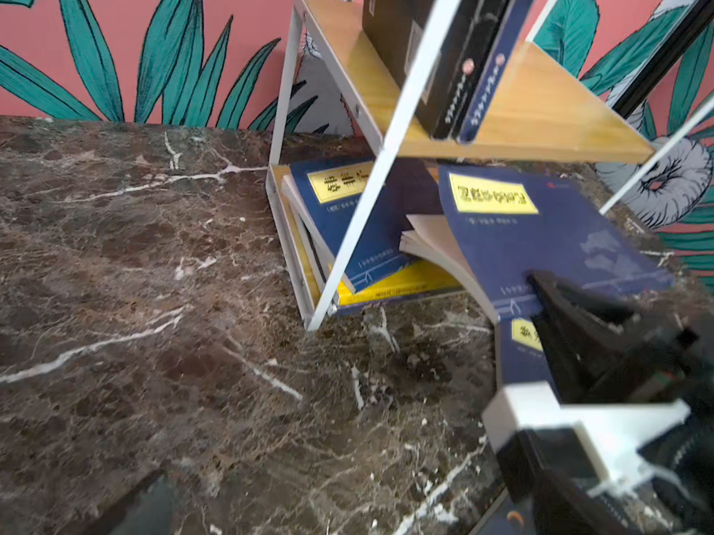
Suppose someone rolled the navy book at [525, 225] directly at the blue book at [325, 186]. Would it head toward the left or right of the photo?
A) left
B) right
A)
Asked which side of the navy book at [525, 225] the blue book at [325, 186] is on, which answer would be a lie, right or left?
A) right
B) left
A)
